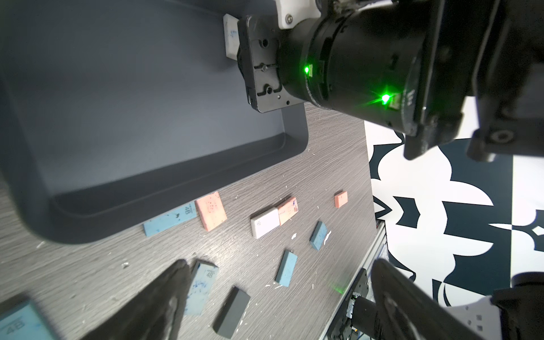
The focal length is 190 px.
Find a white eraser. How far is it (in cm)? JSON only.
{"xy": [265, 222], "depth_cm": 26.6}
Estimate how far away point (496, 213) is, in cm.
47.9
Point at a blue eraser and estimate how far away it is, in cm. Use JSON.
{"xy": [284, 275], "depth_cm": 29.2}
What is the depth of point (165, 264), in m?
0.183
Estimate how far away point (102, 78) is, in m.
0.150
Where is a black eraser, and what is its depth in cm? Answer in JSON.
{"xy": [225, 325], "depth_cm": 21.8}
